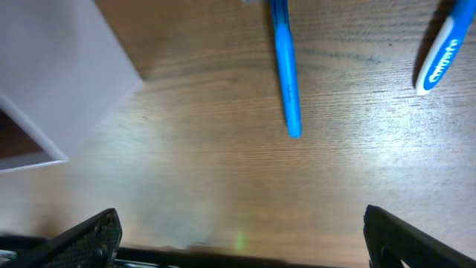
Vertically, in the gripper's view, how far is the blue-and-white toothbrush at (448, 41) from the jaws' center line?
(A) 62 mm down
(B) 62 mm up
B
From the wrist camera, does the blue-and-white toothbrush at (448, 41) show up left or right of the gripper?
(A) left
(B) right
B
Looking at this photo, what's the depth of the blue toothbrush at (285, 45)?
(A) 144 mm
(B) 21 mm
(C) 40 mm
(D) 76 mm
A
Does the extended centerline of the gripper come within 51 mm of the blue toothbrush at (285, 45)?
(A) Yes
(B) No
B
